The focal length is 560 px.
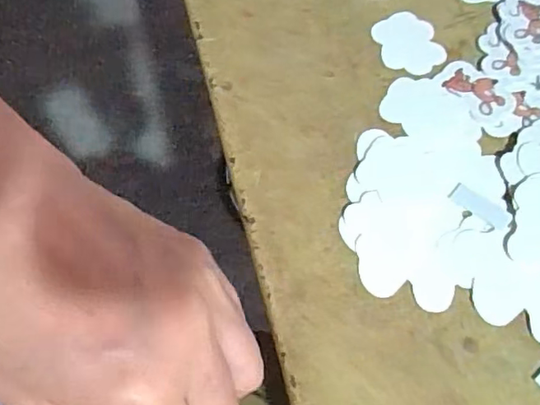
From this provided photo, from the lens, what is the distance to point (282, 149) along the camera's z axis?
0.29m

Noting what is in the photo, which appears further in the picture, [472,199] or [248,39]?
[248,39]

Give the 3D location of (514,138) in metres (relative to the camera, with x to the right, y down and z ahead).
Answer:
(0.121, -0.032, 0.289)

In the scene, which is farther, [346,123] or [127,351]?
[346,123]

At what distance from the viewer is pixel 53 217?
164 mm

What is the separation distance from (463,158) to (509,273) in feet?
0.20

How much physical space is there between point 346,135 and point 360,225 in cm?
5.1

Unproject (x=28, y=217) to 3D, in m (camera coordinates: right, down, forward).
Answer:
(-0.072, 0.004, 0.161)

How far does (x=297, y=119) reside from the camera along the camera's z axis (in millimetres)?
296

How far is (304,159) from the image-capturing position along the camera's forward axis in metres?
0.29

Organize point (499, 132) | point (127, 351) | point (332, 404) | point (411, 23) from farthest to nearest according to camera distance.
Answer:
point (411, 23), point (499, 132), point (332, 404), point (127, 351)

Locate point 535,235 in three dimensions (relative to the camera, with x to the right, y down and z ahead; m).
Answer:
(0.121, 0.015, 0.264)

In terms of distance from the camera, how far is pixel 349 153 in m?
0.29

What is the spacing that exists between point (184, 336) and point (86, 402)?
0.106 ft

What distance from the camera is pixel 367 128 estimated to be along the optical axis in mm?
293

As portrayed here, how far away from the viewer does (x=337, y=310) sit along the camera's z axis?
9.95 inches

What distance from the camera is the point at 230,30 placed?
318 mm

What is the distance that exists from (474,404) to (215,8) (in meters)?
0.24

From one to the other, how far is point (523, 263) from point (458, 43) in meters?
0.13

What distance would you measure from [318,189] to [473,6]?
14.6cm

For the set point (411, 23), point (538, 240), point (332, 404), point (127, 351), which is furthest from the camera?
point (411, 23)

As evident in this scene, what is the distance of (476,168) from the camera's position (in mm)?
283

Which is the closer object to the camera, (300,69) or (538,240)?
(538,240)
